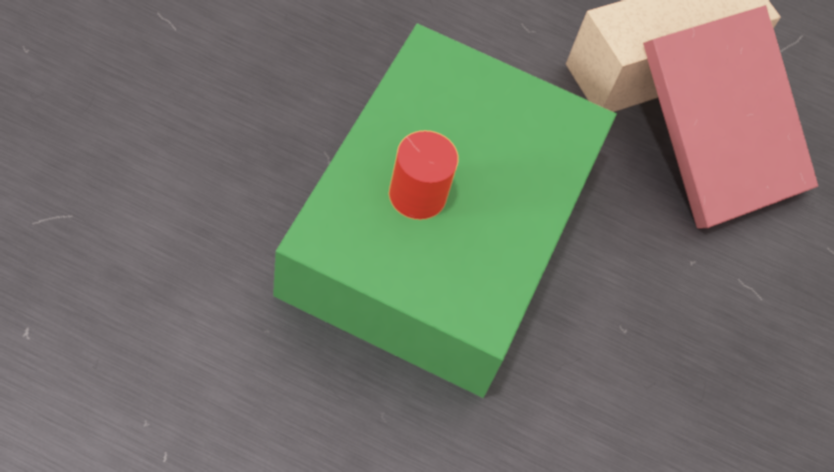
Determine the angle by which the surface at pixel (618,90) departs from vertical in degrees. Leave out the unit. 0
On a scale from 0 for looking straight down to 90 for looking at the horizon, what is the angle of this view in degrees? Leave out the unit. 30
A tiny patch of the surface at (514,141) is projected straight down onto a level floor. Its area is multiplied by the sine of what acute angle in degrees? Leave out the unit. 90
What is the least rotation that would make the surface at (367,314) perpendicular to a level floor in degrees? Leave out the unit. 0
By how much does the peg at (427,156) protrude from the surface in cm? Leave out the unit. 3
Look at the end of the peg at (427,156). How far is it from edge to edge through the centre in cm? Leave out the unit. 2
